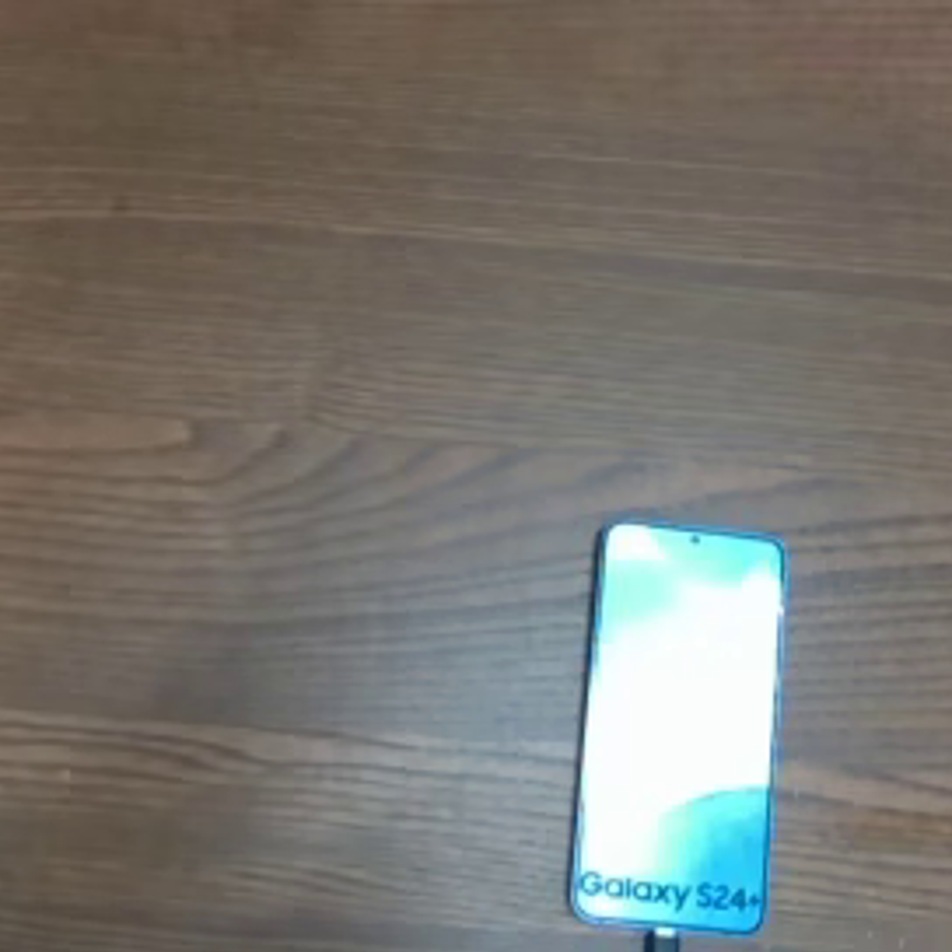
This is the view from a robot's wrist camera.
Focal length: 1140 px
From one end to the other, the phone is roughly 0.155m.
The phone measures 0.074m across.
The picture puts the phone at a depth of 0.454m.
